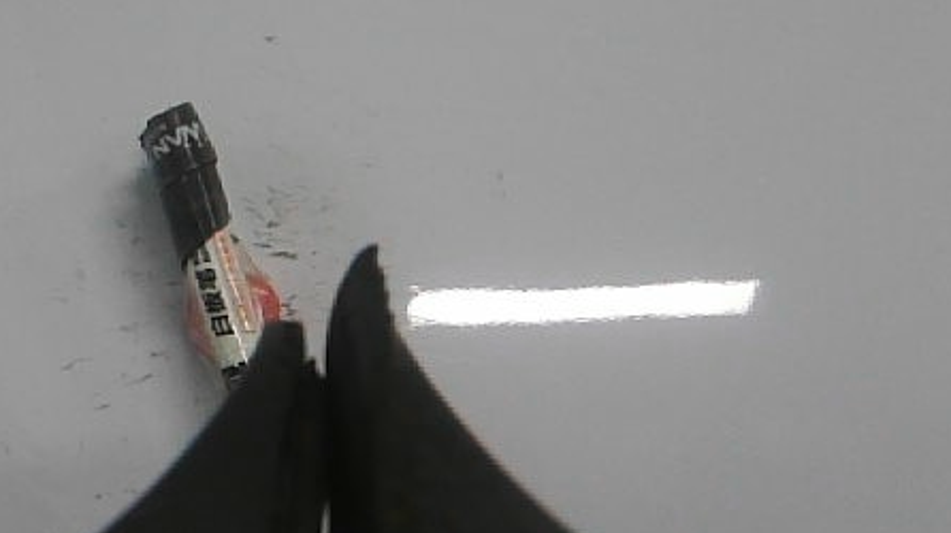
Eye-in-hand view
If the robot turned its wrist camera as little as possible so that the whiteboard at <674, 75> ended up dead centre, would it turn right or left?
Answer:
right
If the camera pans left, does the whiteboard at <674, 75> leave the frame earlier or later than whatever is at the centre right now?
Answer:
earlier
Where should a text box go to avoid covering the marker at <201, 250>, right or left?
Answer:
right
